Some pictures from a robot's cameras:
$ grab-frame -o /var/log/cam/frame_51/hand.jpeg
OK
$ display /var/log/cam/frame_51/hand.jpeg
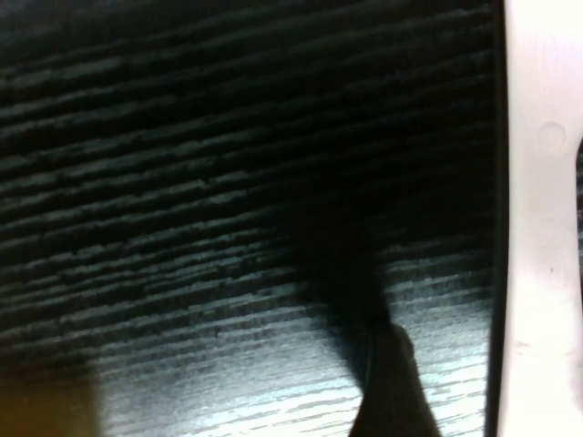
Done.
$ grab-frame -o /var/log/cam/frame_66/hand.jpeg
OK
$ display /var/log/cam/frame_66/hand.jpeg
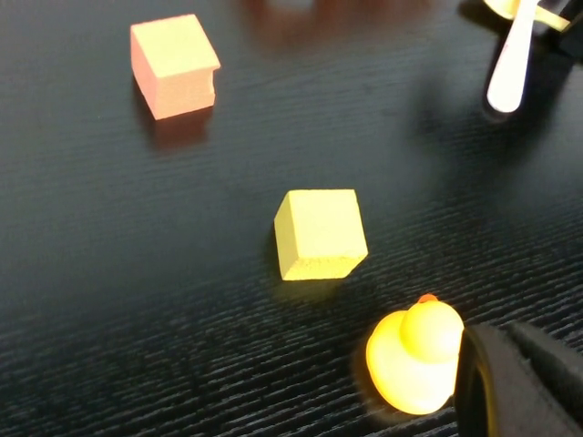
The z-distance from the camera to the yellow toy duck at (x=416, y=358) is 26.0 centimeters.
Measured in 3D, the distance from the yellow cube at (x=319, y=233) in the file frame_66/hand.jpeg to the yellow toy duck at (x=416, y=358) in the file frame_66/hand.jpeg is 7.5 centimeters.
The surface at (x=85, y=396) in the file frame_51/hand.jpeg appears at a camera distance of 11.8 centimeters.
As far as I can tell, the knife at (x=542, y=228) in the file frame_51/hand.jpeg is 11.9 centimeters from the camera.
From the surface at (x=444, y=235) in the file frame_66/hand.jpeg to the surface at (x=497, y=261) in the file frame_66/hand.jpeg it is 3.6 centimeters.
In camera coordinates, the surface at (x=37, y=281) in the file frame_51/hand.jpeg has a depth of 11.0 centimeters.
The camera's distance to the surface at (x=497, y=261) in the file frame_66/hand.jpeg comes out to 33.6 centimeters.
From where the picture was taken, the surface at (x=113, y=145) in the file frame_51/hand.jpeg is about 10.3 centimeters away.
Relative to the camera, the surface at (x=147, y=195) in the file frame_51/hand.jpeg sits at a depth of 10.6 centimeters.
